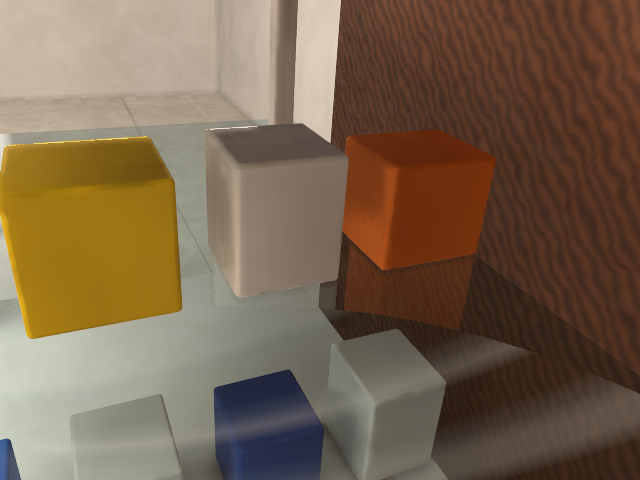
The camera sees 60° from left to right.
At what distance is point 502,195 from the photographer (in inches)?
47.22

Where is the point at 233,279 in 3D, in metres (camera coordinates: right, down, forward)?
(-0.126, 0.058, 0.813)

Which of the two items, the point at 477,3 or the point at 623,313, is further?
the point at 477,3

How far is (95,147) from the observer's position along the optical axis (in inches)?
30.33

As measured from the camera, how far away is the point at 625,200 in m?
0.93

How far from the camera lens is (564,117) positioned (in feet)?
3.36

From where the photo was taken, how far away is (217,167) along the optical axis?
2.652 feet

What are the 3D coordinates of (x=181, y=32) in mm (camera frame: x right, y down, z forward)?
(-1283, -1922, 5164)

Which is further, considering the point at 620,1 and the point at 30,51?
the point at 30,51

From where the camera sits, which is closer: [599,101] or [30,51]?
[599,101]

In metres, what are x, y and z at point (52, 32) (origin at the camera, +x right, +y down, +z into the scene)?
(-2.276, -1.766, 4.744)

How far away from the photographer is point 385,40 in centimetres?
153.6

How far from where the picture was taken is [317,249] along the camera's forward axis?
834 mm

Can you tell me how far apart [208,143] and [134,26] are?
4741 millimetres

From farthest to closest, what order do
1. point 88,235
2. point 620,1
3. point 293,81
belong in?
point 293,81 → point 620,1 → point 88,235

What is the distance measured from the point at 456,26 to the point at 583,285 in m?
0.64

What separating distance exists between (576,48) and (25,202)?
2.974ft

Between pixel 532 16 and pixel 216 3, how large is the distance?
4.69 metres

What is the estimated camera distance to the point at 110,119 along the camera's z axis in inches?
178.85

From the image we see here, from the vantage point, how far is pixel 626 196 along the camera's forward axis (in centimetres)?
93.0

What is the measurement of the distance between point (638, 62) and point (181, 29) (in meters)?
4.92

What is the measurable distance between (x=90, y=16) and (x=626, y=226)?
4981 millimetres

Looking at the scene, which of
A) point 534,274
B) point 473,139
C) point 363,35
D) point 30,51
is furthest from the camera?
point 30,51
